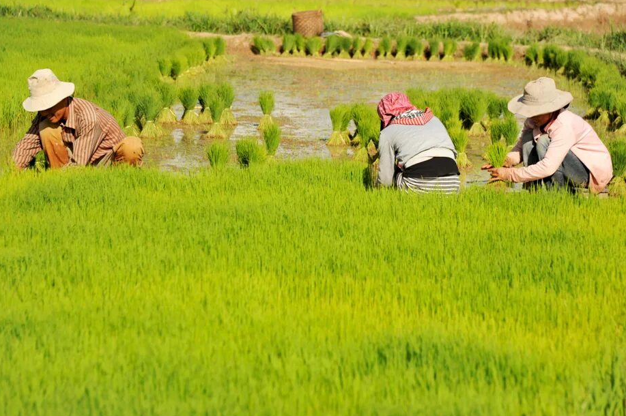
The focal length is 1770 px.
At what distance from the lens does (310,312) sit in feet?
21.5

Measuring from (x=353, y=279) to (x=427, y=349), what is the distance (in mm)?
1524

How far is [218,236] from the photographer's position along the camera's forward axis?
8.63 m

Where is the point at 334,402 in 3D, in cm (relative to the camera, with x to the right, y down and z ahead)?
(6, 57, 521)

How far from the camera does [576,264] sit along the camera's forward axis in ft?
25.7

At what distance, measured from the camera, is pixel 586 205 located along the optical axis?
33.0ft

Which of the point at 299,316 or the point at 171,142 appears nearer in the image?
the point at 299,316

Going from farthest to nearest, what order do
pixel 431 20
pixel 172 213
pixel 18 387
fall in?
pixel 431 20
pixel 172 213
pixel 18 387

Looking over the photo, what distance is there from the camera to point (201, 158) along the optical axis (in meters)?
15.2

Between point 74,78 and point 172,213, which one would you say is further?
point 74,78

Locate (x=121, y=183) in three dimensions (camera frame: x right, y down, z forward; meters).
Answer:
(-1.16, -0.15, 10.68)

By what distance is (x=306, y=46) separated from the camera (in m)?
32.4

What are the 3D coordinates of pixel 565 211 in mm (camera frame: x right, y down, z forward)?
(1409, 21, 9857)

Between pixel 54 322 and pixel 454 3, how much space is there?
47.8 metres

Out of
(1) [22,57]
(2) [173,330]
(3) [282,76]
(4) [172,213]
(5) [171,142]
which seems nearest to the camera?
(2) [173,330]

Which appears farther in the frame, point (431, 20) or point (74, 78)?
point (431, 20)

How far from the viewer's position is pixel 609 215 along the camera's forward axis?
31.9 feet

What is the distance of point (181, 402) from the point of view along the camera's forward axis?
202 inches

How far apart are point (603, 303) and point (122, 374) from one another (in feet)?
7.23

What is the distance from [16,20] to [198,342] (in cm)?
2631

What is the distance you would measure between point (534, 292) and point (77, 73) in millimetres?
12970

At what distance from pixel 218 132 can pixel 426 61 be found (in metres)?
14.8

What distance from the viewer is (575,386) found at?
5266 millimetres
